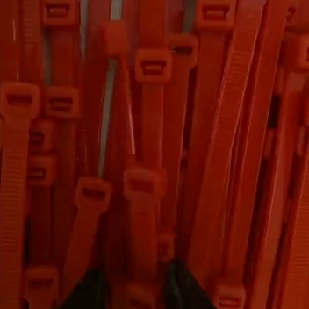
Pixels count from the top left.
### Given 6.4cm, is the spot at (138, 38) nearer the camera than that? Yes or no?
No

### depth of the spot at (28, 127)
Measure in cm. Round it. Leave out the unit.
8

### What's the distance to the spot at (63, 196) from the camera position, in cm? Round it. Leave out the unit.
9

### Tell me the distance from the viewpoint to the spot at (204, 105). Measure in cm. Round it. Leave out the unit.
9

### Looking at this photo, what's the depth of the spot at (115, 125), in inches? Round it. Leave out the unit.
4

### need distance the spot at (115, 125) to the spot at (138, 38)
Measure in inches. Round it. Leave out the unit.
1

